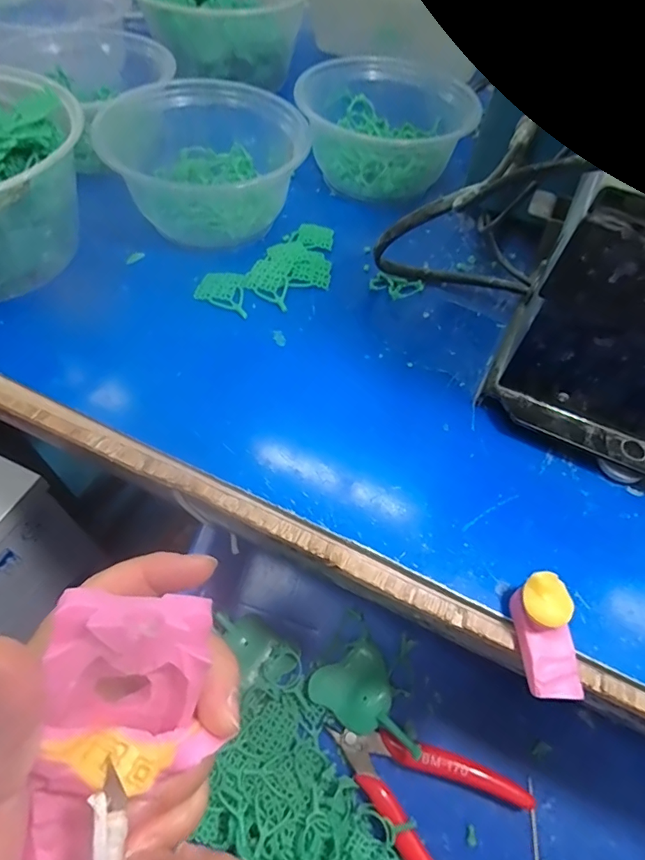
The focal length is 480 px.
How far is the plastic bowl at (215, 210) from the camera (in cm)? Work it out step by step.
Edge pixels: (92, 144), (311, 144)
Actual size ≈ 15.1 cm
Apparent size = 311 - 92 = 219 px
Depth = focal length · actual size / apparent size = 480 · 15.1 / 219 = 33.1 cm
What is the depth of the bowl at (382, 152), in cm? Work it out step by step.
Edge pixels: (296, 105), (481, 105)
Actual size ≈ 14.2 cm
Apparent size = 481 - 296 = 185 px
Depth = focal length · actual size / apparent size = 480 · 14.2 / 185 = 36.8 cm
